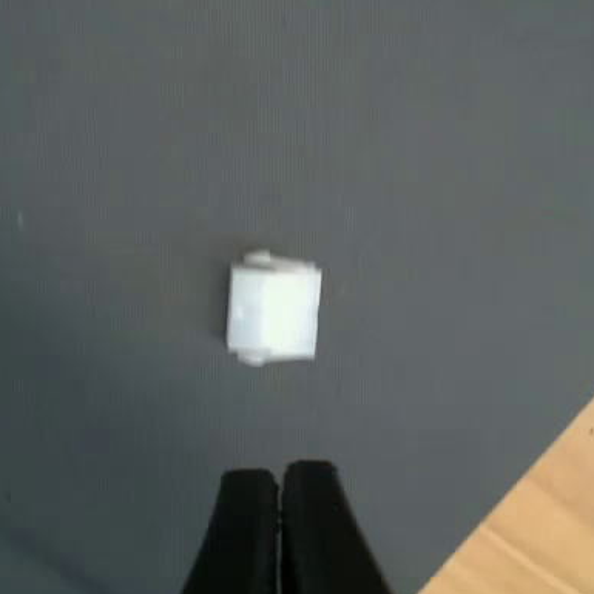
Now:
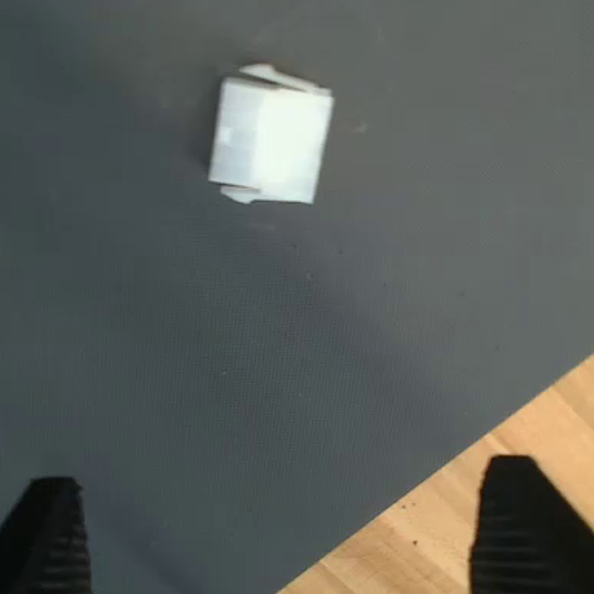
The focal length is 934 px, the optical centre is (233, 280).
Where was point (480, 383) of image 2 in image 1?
[468, 483]
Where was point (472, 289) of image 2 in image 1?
[449, 405]
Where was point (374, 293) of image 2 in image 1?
[371, 422]
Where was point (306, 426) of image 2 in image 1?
hidden
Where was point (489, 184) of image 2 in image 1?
[449, 319]
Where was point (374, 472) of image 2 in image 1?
[392, 576]
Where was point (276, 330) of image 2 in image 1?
hidden
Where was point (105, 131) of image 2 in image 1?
[136, 322]
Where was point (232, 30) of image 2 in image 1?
[231, 228]
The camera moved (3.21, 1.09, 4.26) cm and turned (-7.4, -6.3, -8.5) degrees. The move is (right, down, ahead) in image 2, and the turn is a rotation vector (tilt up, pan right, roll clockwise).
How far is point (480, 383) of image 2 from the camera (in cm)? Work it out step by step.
In image 1: (468, 483)
Lens distortion: small
Corrected for the turn = (468, 483) rotated by (7.4, 6.3, 8.5) degrees = (549, 405)
Shift in x = 549 - 480 = 69 px
Pixels from centre = 549 - 233 = 316 px
Depth = (focal length * move right - pixels from centre * move ahead) / shift = (934 * 3.21 - 316 * 4.26) / 69 = (2998.14 - 1346.16) / 69 = 1651.98 / 69 = 23.9 cm
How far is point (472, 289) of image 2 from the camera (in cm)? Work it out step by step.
In image 1: (449, 405)
Lens distortion: small
Corrected for the turn = (449, 405) rotated by (7.4, 6.3, 8.5) degrees = (545, 325)
Shift in x = 545 - 472 = 73 px
Pixels from centre = 545 - 233 = 312 px
Depth = (focal length * move right - pixels from centre * move ahead) / shift = (934 * 3.21 - 312 * 4.26) / 73 = (2998.14 - 1329.12) / 73 = 1669.02 / 73 = 22.9 cm
